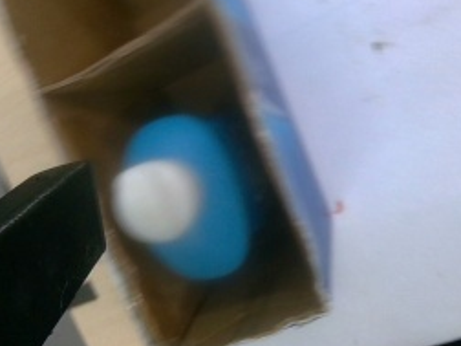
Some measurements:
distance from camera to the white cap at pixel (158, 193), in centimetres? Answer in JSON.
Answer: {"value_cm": 15.3}
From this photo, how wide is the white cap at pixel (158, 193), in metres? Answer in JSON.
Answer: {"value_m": 0.034}
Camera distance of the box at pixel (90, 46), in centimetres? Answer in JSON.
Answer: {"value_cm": 25.7}
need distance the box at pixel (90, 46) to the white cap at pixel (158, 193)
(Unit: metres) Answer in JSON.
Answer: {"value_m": 0.153}
